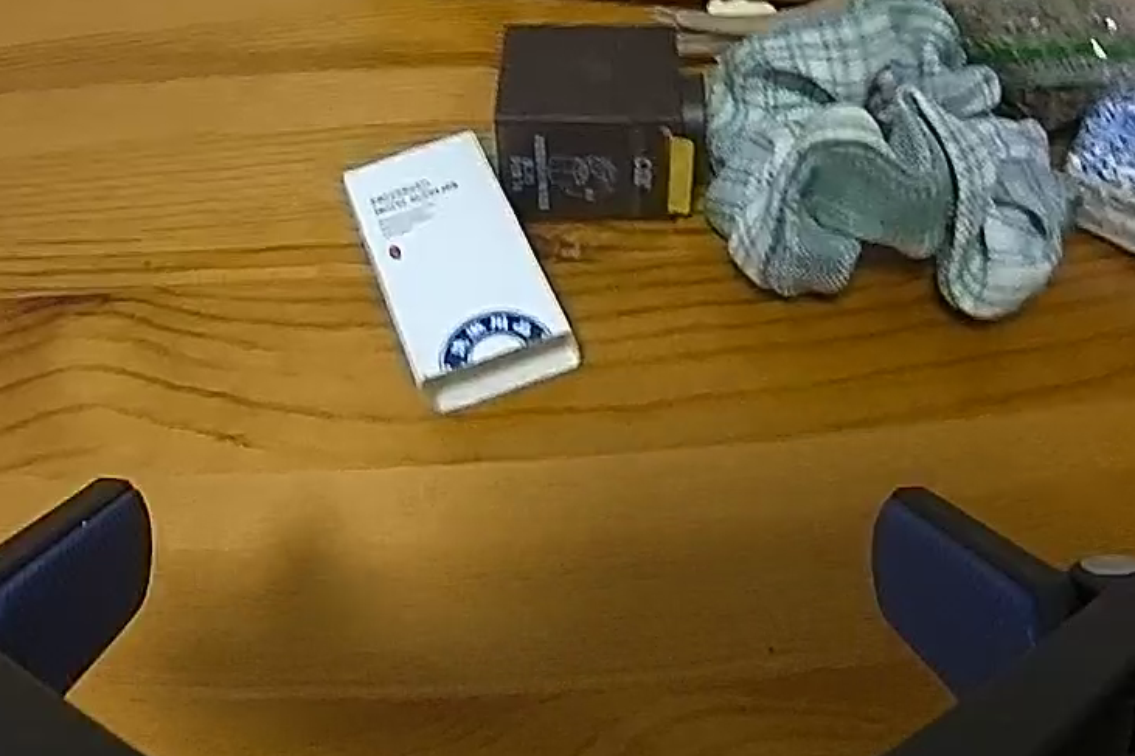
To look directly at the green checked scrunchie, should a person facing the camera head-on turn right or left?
Left

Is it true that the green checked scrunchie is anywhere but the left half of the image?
Yes

